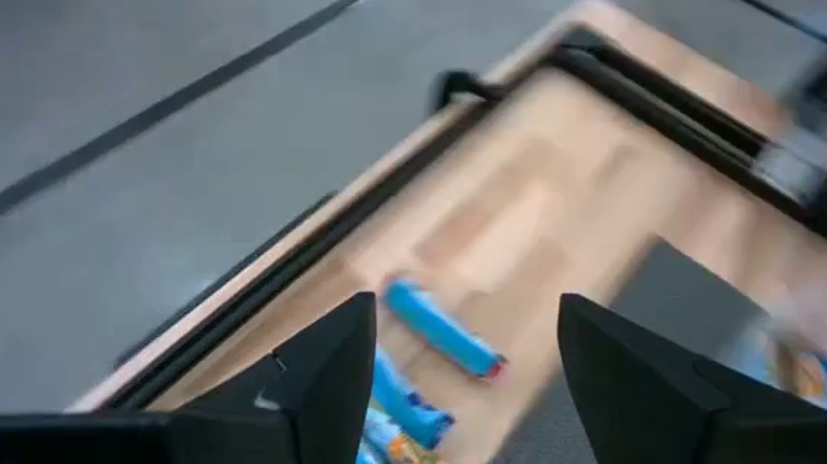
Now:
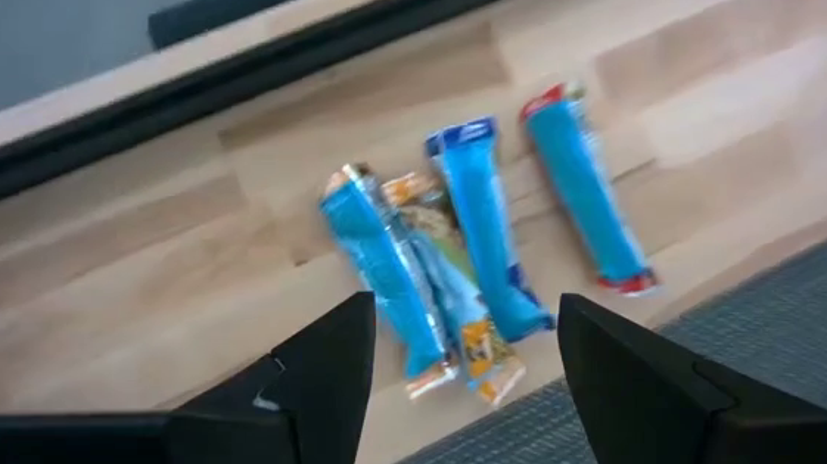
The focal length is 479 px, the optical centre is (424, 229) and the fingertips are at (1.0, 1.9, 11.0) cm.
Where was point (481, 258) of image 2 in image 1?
[384, 395]
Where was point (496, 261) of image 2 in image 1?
[396, 393]
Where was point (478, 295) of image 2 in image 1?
[389, 419]
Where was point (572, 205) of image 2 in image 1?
[433, 339]
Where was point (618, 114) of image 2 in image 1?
[438, 273]
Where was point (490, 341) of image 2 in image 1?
[410, 448]
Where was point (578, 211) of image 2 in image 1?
[436, 340]
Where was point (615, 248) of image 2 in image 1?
[472, 353]
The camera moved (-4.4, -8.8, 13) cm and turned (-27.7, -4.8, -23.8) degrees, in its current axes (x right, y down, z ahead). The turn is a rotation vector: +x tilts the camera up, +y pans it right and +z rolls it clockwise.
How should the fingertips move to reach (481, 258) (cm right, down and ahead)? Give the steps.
Same point in image 1: (384, 395)
Lens distortion: small
With the camera's turn undone = (384, 395) rotated by (27.7, 4.8, 23.8) degrees = (411, 142)
Parallax in y = 142 − 258 = -116 px
Pixels from centre = 142 − 229 = -87 px
Depth = (focal length × move down − pixels from centre × move ahead) ÷ parallax = (479 × (-8.8) − (-87) × 13) ÷ (-116) = (-4215.2 − (-1131)) ÷ (-116) = -3084.2 ÷ (-116) = 26.6 cm
Right of the camera = (x − centre x) × depth ÷ focal length = (481 − 424) × 26.6 ÷ 479 = 3.2 cm
Down from the camera = (y − centre y) × depth ÷ focal length = (258 − 229) × 26.6 ÷ 479 = 1.6 cm
Offset = (right, down, depth) − fingertips = (3.2, 1.6, 26.6) − (1.0, 1.9, 11.0) = (2.2, -0.3, 15.6) cm
Would closing now pinch that exact spot? no
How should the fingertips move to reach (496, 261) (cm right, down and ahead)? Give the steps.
Same point in image 1: (396, 393)
Lens distortion: small
With the camera's turn undone = (396, 393) rotated by (27.7, 4.8, 23.8) degrees = (422, 145)
Parallax in y = 145 − 261 = -116 px
Pixels from centre = 145 − 229 = -84 px
Depth = (focal length × move down − pixels from centre × move ahead) ÷ parallax = (479 × (-8.8) − (-84) × 13) ÷ (-116) = (-4215.2 − (-1092)) ÷ (-116) = -3123.2 ÷ (-116) = 26.9 cm
Right of the camera = (x − centre x) × depth ÷ focal length = (496 − 424) × 26.9 ÷ 479 = 4.0 cm
Down from the camera = (y − centre y) × depth ÷ focal length = (261 − 229) × 26.9 ÷ 479 = 1.8 cm
Offset = (right, down, depth) − fingertips = (4.0, 1.8, 26.9) − (1.0, 1.9, 11.0) = (3.0, -0.1, 15.9) cm
Would closing now pinch that exact spot? no
